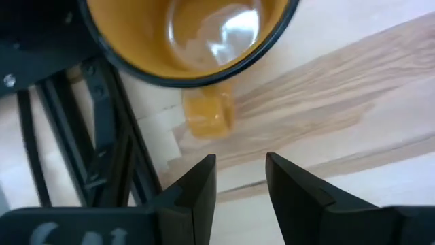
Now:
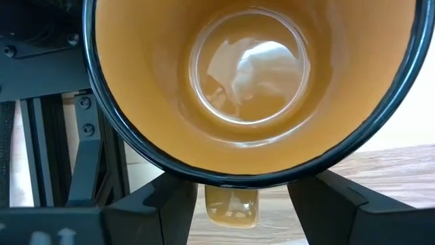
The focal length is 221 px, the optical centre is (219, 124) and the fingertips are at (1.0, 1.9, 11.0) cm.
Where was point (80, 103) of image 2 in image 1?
[86, 70]
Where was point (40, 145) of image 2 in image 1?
[62, 121]
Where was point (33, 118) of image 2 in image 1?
[50, 97]
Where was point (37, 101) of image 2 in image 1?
[49, 83]
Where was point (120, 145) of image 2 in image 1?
[127, 104]
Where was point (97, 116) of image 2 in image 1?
[103, 78]
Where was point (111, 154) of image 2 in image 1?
[121, 109]
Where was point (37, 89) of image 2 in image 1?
[45, 69]
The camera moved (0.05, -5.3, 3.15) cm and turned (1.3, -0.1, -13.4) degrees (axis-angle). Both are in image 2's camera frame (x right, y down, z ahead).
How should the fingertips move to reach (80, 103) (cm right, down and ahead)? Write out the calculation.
Match in image 1: (86, 70)
Lens distortion: small
Without the rotation = (86, 70) rotated by (-1.3, 0.1, 13.4) degrees = (103, 46)
Disparity in y = 46 - 103 = -57 px
Pixels from centre = 46 - 124 = -78 px
Depth = (focal length × move down - pixels from centre × move ahead) / disparity = (221 × (-5.3) - (-78) × 3.15) / (-57) = (-1171.3 - (-245.7)) / (-57) = -925.6 / (-57) = 16.2 cm
Right of the camera = (x - centre x) × depth / focal length = (80 - 219) × 16.2 / 221 = -10.2 cm
Down from the camera = (y - centre y) × depth / focal length = (103 - 124) × 16.2 / 221 = -1.5 cm
Offset = (right, down, depth) - fingertips = (-10.2, -1.5, 16.2) - (1.0, 1.9, 11.0) = (-11.2, -3.4, 5.2) cm
Would the fingertips close on that exact spot? no
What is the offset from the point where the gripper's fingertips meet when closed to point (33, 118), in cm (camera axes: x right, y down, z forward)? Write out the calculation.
Match in image 1: (50, 97)
Lens distortion: small
Without the rotation = (50, 97) rotated by (-1.3, 0.1, 13.4) degrees = (62, 64)
Disparity in y = 64 - 118 = -54 px
Pixels from centre = 64 - 124 = -60 px
Depth = (focal length × move down - pixels from centre × move ahead) / disparity = (221 × (-5.3) - (-60) × 3.15) / (-54) = (-1171.3 - (-189)) / (-54) = -982.3 / (-54) = 18.2 cm
Right of the camera ≈ -15.6 cm
Down from the camera ≈ -0.5 cm
Offset = (right, down, depth) - fingertips = (-15.6, -0.5, 18.2) - (1.0, 1.9, 11.0) = (-16.6, -2.4, 7.2) cm
Would the fingertips close on that exact spot? no
